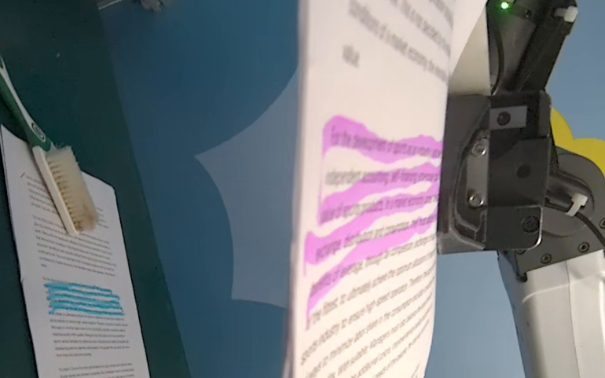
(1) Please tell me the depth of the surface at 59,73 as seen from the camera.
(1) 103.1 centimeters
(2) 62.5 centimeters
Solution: 2
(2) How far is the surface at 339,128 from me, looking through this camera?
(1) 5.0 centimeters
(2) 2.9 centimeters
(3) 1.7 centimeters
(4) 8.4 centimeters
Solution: 4
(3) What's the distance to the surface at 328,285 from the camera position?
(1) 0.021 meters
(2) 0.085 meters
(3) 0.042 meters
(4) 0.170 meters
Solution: 2
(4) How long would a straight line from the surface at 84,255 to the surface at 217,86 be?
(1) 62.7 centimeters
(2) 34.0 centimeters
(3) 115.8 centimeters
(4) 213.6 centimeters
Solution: 2
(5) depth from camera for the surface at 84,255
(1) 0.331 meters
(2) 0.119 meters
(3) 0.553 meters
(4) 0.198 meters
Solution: 3
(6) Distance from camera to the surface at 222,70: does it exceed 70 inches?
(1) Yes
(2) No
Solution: 2
